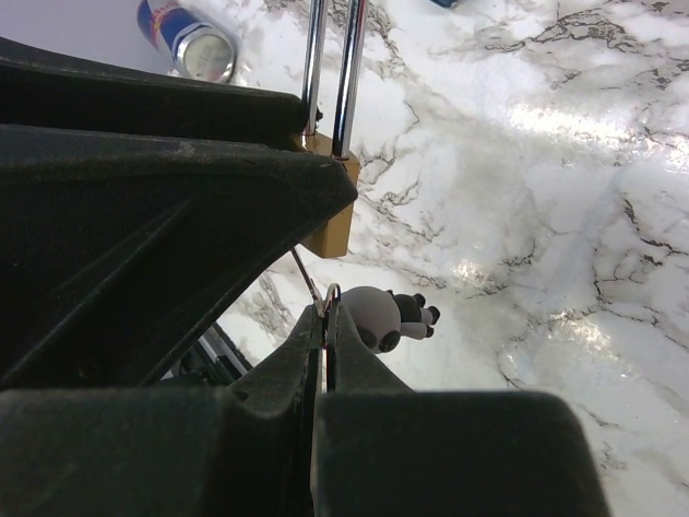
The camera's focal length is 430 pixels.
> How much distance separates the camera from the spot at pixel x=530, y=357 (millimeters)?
Looks like 204 millimeters.
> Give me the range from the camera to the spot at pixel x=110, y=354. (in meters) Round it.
0.09 meters or so.
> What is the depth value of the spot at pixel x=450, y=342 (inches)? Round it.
Depth: 9 inches.
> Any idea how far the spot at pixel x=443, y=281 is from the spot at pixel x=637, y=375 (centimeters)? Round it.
About 10 centimeters.
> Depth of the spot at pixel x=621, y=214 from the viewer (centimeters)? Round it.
That's 17 centimeters.
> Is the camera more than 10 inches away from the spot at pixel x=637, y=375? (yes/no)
No
